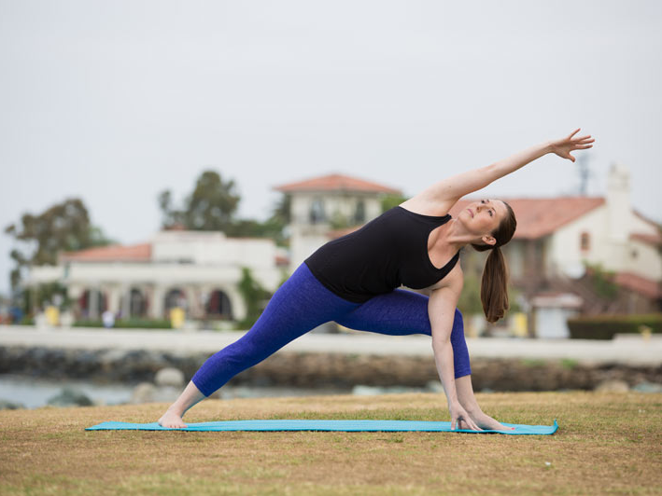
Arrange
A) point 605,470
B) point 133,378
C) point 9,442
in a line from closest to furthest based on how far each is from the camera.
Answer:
point 605,470
point 9,442
point 133,378

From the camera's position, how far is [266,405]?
829cm

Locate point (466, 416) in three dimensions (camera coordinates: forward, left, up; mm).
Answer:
(5462, -828, -1031)

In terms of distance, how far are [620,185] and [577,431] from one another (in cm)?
4522

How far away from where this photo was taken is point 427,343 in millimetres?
34187

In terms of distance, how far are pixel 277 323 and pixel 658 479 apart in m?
2.34

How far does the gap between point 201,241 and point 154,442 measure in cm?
5025

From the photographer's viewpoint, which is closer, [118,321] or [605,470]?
[605,470]

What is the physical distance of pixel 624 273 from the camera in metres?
47.1

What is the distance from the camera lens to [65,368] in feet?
123

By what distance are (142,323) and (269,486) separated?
4401cm

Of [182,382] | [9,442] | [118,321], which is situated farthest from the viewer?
[118,321]

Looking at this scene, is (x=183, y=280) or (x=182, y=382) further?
(x=183, y=280)

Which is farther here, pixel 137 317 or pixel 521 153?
pixel 137 317

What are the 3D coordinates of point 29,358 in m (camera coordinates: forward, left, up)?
(39.31, 13.22, -4.85)

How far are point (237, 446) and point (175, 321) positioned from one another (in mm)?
40088

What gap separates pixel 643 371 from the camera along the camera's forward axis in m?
29.4

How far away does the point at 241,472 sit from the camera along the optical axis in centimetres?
423

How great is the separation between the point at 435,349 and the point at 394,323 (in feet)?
1.03

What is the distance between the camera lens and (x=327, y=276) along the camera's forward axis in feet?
17.6

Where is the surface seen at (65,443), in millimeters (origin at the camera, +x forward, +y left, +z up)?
(5143, 1522, -1123)

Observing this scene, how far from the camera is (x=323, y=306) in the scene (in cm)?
541

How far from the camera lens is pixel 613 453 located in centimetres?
483
